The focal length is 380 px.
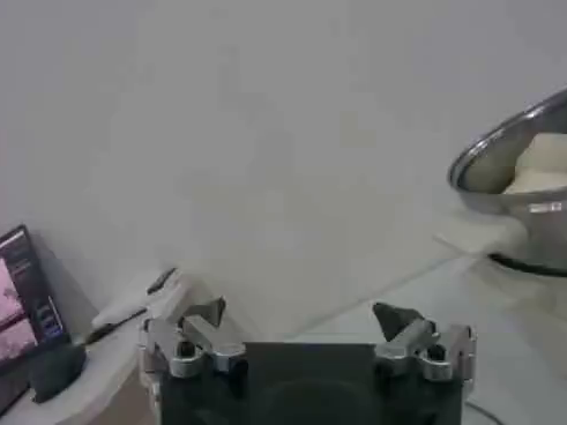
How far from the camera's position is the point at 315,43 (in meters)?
0.622

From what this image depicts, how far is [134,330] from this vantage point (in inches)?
22.55

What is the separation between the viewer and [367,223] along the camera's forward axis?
0.691m

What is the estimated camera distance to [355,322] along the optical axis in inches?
26.50

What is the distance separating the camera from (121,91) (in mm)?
663

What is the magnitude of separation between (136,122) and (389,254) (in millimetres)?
515

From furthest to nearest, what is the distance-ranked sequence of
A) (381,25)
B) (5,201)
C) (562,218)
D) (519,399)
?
(5,201) > (381,25) > (519,399) > (562,218)

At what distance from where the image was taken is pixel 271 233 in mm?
709

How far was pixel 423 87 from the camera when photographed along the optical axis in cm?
62.5

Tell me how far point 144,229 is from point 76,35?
35.5cm

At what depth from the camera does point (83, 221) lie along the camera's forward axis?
2.384 feet

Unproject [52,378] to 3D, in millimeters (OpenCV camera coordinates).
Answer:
(-309, 221, 503)

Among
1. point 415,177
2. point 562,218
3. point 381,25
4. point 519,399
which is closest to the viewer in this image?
point 562,218

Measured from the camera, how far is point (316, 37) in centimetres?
62.0

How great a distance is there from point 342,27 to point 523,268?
466 millimetres

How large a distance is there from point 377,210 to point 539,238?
397mm

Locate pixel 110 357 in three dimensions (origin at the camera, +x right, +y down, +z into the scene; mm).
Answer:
(-237, 198, 517)

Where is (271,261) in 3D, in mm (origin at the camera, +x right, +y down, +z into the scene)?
(-22, 93, 723)

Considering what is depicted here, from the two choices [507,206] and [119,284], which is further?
[119,284]

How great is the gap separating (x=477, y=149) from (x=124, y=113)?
567mm

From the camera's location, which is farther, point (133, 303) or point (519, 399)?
point (133, 303)

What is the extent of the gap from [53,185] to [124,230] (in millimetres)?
155

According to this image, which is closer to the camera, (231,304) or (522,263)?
(522,263)
